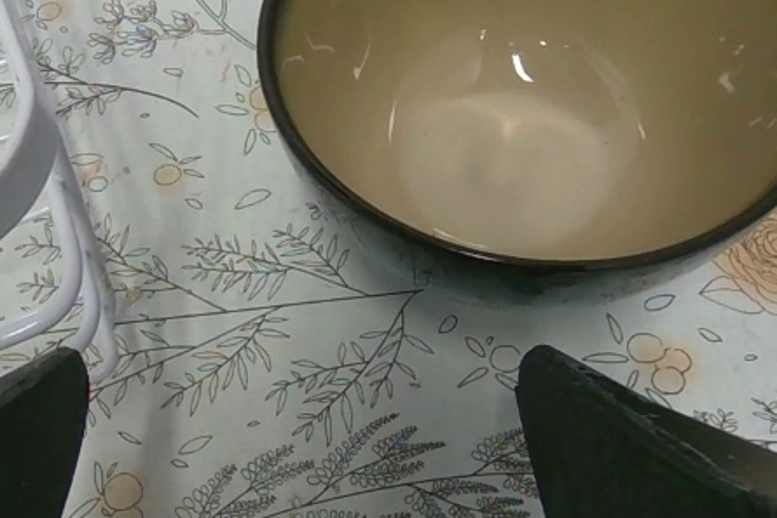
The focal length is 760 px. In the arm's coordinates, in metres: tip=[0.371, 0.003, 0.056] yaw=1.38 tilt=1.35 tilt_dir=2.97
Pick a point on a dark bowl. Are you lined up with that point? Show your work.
Dark bowl: pixel (695, 245)
Where the gripper would land if lowered straight down: (321, 435)
Error right in the image ~ 0.075 m
Error up in the image ~ 0.016 m
Image right, in the arm's axes = (cos(yaw), sin(yaw)) = (cos(1.38), sin(1.38)) = (0.190, 0.982)
Image up, in the arm's axes = (-sin(yaw), cos(yaw)) = (-0.982, 0.190)
Move = error right * image right + error up * image up = 0.075 * (0.190, 0.982) + 0.016 * (-0.982, 0.190) = (-0.001, 0.077) m
Goal = tip + move = (0.371, 0.003) + (-0.001, 0.077) = (0.370, 0.080) m
Length of the move = sqrt((-0.001)**2 + 0.077**2) = 0.077 m
Lined up (within 0.02 m)? 0.077 >= 0.02, so no
